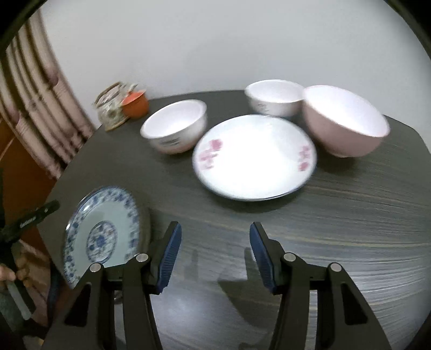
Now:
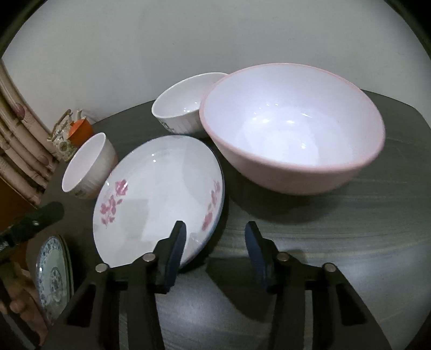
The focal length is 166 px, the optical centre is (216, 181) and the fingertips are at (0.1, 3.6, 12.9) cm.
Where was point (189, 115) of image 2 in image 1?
[284, 104]
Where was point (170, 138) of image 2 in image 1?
[262, 117]
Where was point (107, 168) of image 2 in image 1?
[203, 128]
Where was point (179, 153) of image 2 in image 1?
[272, 127]
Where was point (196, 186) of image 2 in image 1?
[288, 149]
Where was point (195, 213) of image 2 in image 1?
[288, 164]
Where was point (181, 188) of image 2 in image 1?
[275, 150]
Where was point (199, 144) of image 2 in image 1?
[290, 124]
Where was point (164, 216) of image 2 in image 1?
[259, 168]
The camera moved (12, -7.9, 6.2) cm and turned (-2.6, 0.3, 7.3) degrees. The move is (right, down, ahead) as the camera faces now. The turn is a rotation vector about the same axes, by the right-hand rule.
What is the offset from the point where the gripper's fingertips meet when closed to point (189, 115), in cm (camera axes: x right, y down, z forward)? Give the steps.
In image 1: (284, 104)
Lens distortion: too large to triangulate
Depth by eye ≈ 16.6 cm
Right of the camera ≈ -2.8 cm
Down from the camera ≈ -7.1 cm
Offset = (right, down, depth) − fingertips = (-2.8, -7.1, 16.6) − (0.1, 3.6, 12.9) = (-2.9, -10.7, 3.7) cm
If I closed now, would that point be between the fingertips? no
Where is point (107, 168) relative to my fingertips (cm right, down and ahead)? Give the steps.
In image 1: (203, 128)
Lens distortion: too large to triangulate
Depth by eye ≈ 20.0 cm
Right of the camera ≈ -15.6 cm
Down from the camera ≈ -1.8 cm
Offset = (right, down, depth) − fingertips = (-15.6, -1.8, 20.0) − (0.1, 3.6, 12.9) = (-15.7, -5.4, 7.1) cm
If I closed now, would that point be between the fingertips? no
